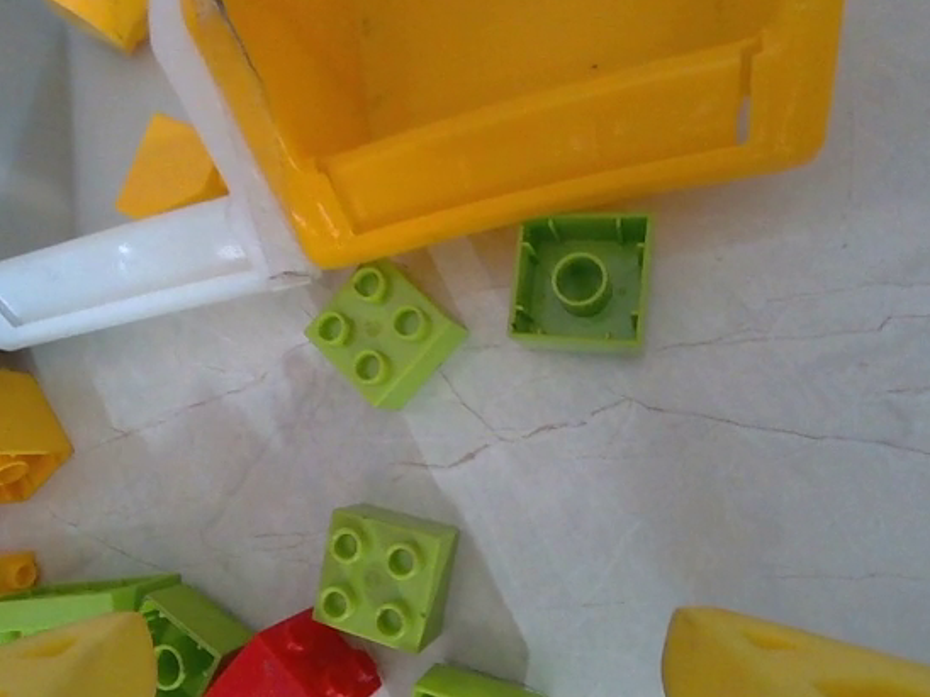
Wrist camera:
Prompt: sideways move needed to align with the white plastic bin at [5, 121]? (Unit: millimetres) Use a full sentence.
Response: I need to move sideways to line up with the white plastic bin at [5, 121], and the move is 136 millimeters to the left.

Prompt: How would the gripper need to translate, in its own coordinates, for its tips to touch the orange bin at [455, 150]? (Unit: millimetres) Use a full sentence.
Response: The end effector reaches the orange bin at [455, 150] with its fingertips after moving 12 millimeters to the right, 55 millimeters up and 93 millimeters forward.

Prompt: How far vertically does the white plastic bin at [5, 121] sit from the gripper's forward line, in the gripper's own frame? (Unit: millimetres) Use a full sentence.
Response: In the wrist view, the vertical jog that puts the tool tip in line with the white plastic bin at [5, 121] is 57 millimeters up.

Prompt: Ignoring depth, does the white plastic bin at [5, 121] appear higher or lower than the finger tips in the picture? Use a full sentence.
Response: In the picture, the white plastic bin at [5, 121] appears higher than the finger tips.

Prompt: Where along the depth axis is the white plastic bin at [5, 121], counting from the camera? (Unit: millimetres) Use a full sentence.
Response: The distance between the lens and the white plastic bin at [5, 121] is 225 millimeters.

